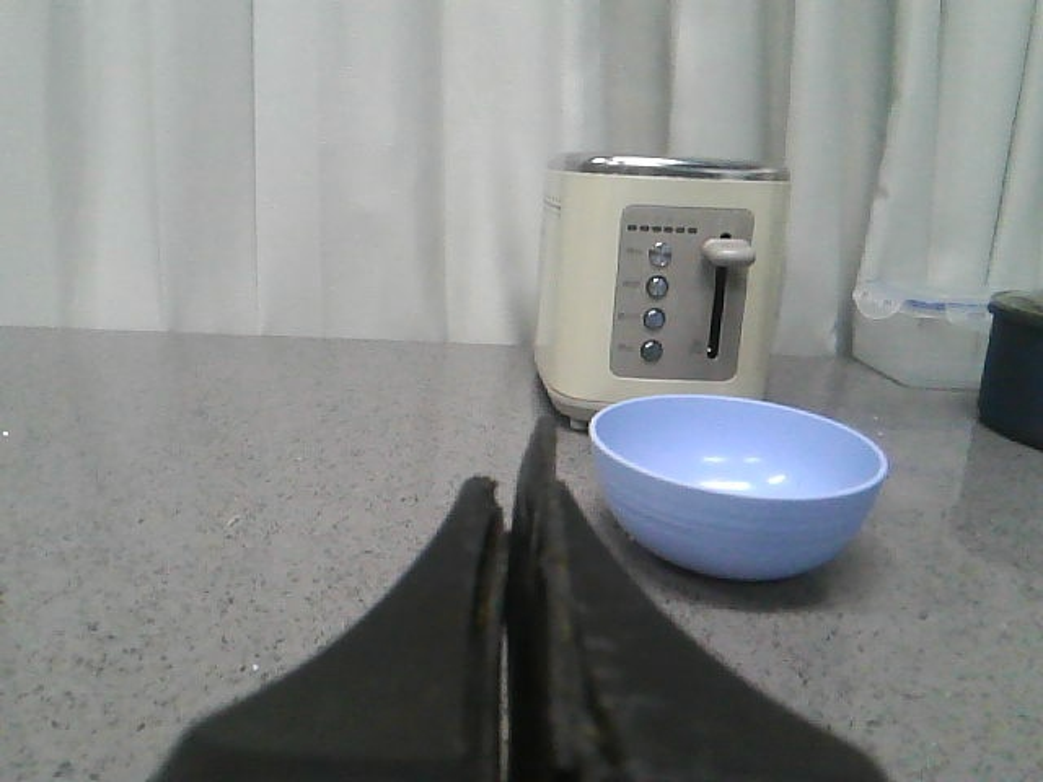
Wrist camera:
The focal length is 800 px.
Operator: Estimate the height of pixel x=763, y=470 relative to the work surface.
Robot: 2.5 centimeters
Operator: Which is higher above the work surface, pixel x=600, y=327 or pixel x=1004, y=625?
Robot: pixel x=600, y=327
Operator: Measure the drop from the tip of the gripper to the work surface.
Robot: 12.2 centimeters
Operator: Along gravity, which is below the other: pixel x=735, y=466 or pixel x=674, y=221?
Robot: pixel x=735, y=466
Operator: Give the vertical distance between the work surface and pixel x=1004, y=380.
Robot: 4.0 centimeters
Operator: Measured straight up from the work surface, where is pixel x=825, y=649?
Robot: 0.0 centimeters
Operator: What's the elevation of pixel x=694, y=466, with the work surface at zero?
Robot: 2.3 centimeters
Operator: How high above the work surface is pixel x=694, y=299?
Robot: 9.8 centimeters
